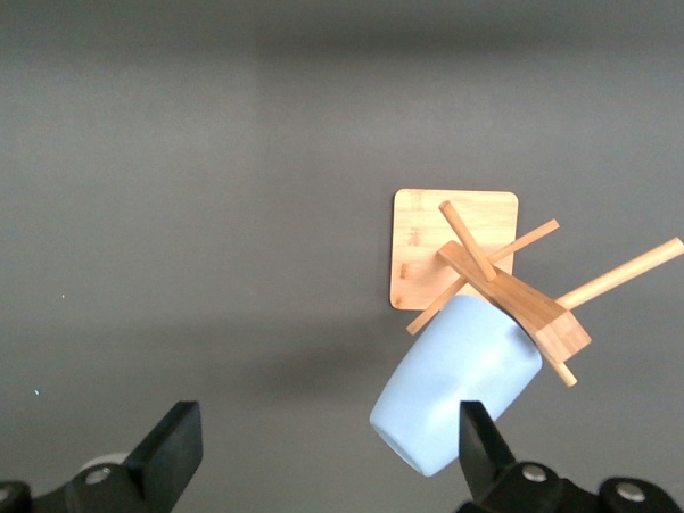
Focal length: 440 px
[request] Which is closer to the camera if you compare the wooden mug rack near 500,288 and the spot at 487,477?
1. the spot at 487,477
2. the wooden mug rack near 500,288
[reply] 1
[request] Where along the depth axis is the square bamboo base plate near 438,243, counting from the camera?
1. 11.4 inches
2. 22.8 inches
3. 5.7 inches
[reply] 2
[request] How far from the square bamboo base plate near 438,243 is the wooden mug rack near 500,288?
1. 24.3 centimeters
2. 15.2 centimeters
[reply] 1
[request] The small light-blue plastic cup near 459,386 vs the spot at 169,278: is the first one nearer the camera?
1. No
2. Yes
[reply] 2
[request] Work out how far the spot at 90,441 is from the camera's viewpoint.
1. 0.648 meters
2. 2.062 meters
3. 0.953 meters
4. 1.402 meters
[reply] 1
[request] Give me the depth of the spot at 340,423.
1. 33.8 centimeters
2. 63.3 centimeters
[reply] 2
